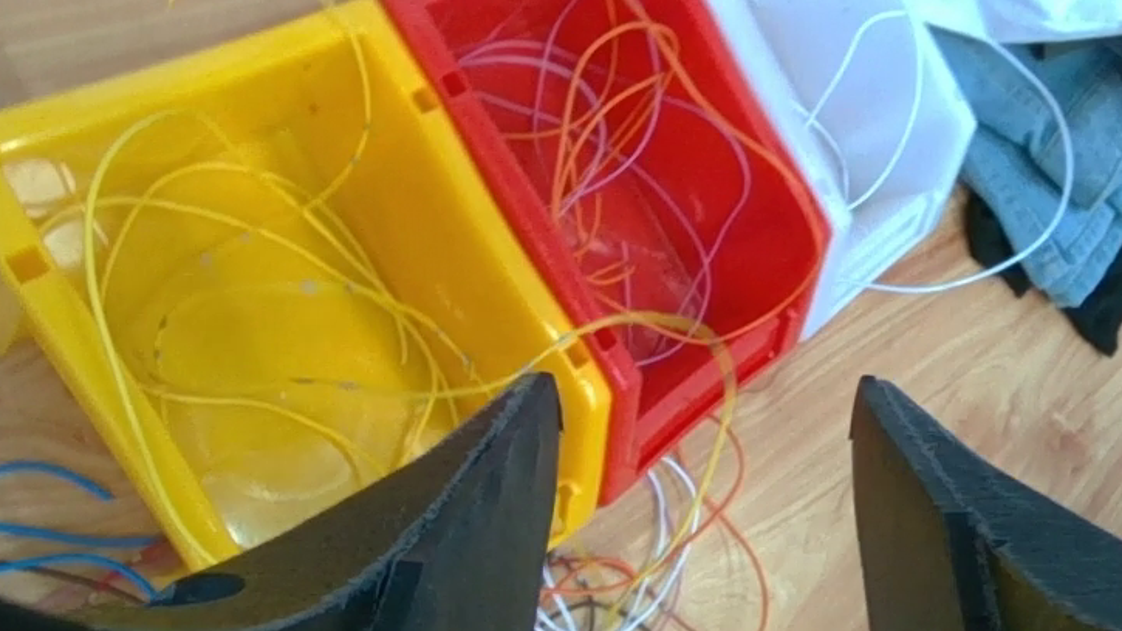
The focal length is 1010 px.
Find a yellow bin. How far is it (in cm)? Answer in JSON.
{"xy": [240, 294], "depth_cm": 32.2}
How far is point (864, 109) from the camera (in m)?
0.49
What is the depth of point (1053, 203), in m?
0.57
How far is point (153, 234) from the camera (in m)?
0.31
